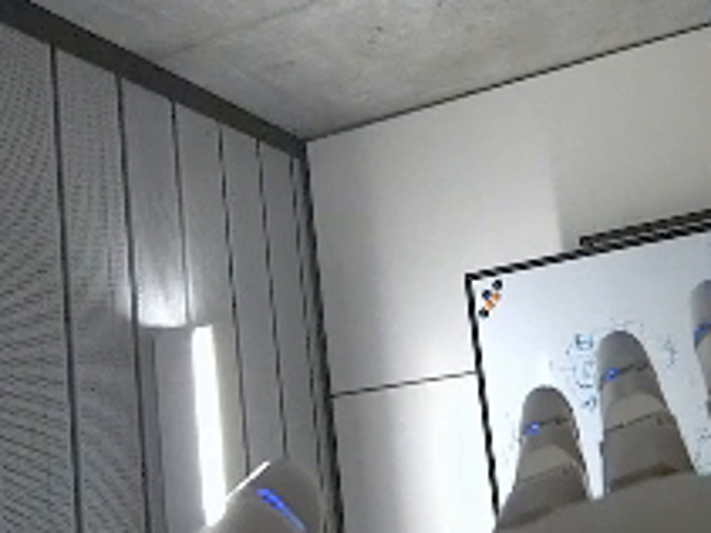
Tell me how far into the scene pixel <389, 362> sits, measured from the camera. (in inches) 104.0 inches or so.
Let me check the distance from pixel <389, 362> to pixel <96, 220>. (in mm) Straight line: 1071 millimetres.
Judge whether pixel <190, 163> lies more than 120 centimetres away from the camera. Yes
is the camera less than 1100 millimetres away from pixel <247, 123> No
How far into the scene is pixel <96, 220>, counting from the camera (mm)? Depth: 2012 millimetres.
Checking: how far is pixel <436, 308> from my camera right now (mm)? Maybe 2575 millimetres.
